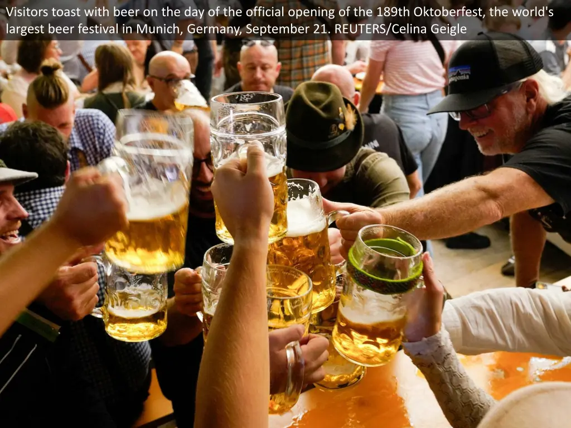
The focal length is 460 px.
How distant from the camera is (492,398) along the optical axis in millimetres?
937

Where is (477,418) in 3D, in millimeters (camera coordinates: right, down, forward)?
(365, 388, 869)

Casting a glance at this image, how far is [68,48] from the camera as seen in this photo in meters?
3.83

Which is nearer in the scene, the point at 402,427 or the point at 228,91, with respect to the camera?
the point at 402,427

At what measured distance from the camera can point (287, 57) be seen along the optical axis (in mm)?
3168

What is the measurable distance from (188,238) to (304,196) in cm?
89

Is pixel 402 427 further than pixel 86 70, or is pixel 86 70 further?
pixel 86 70

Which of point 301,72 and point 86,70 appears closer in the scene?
point 301,72

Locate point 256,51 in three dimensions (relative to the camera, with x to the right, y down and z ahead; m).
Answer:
(-0.16, -0.91, 2.57)

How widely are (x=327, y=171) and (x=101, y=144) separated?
4.44 ft

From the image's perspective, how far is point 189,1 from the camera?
13.5ft

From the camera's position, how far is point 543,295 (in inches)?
45.2

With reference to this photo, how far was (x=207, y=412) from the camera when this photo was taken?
55 centimetres

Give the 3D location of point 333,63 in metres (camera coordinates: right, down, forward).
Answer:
(0.39, -1.23, 3.72)

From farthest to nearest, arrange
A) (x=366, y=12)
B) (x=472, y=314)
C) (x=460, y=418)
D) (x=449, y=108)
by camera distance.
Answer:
(x=366, y=12) > (x=449, y=108) > (x=472, y=314) > (x=460, y=418)

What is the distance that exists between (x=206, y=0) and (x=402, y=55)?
2.30 metres

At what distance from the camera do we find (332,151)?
1.54 metres

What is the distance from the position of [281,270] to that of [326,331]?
24cm

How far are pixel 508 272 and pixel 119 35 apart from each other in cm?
360

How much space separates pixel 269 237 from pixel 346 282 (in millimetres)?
180

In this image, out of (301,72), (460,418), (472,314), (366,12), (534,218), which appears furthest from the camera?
(366,12)

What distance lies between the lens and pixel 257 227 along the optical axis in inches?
23.3

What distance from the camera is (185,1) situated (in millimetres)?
4094
